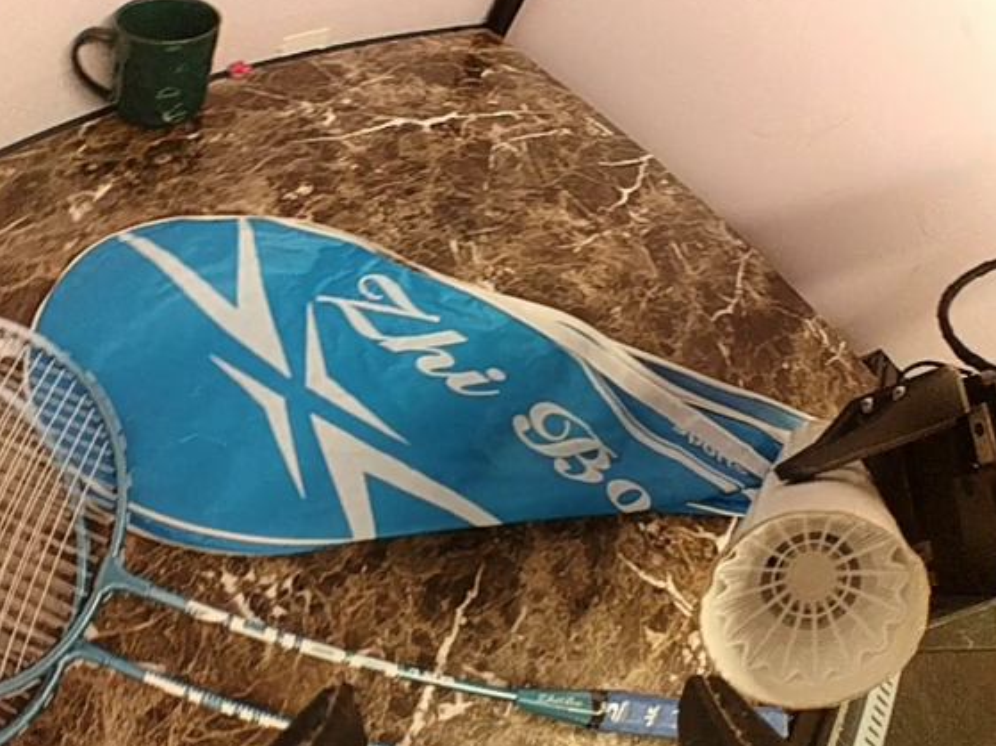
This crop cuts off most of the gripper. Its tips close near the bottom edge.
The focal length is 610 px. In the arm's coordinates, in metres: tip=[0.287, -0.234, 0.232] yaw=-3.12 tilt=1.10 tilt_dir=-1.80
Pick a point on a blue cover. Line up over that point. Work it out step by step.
Blue cover: at (318, 390)
Spot straight below the gripper: (327, 742)
Offset right in the image: about -0.030 m
Offset up in the image: about 0.191 m
Image right, in the arm's axes = (cos(yaw), sin(yaw)) = (cos(-3.12), sin(-3.12)) = (-1.000, -0.022)
Image up, in the arm's axes = (-sin(yaw), cos(yaw)) = (0.022, -1.000)
Move = offset right * image right + offset up * image up = -0.030 * (-1.000, -0.022) + 0.191 * (0.022, -1.000) = (0.034, -0.190) m
Goal = tip + move = (0.287, -0.234) + (0.034, -0.190) = (0.321, -0.424) m
Distance to move = sqrt(0.034^2 + (-0.190)^2) = 0.193 m
Lined up before moving (within 0.02 m)? 0.193 >= 0.02, so no
